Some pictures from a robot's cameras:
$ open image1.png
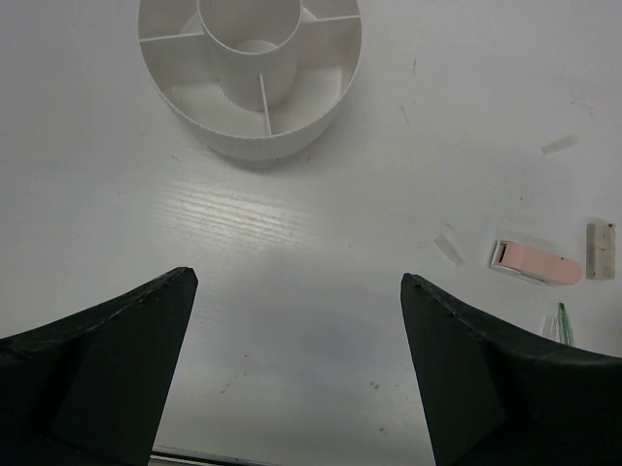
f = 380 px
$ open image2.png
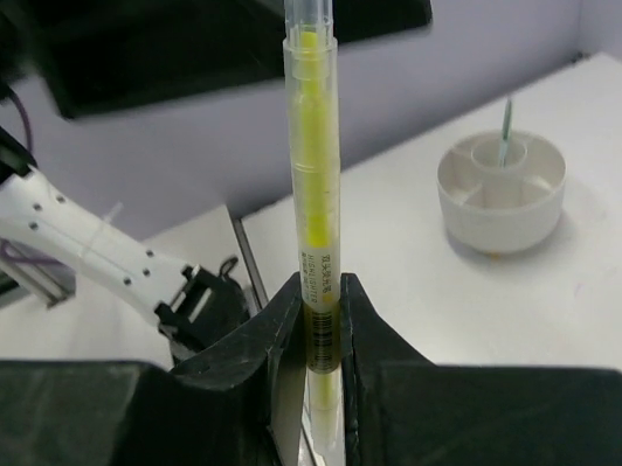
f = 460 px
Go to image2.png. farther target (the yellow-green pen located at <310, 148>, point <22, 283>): point <22, 283>
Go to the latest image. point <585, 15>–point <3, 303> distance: 112.3 cm
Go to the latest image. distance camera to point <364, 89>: 73.6 cm
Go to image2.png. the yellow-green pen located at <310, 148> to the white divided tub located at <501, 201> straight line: 48.5 cm
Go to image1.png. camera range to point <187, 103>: 30.1 cm
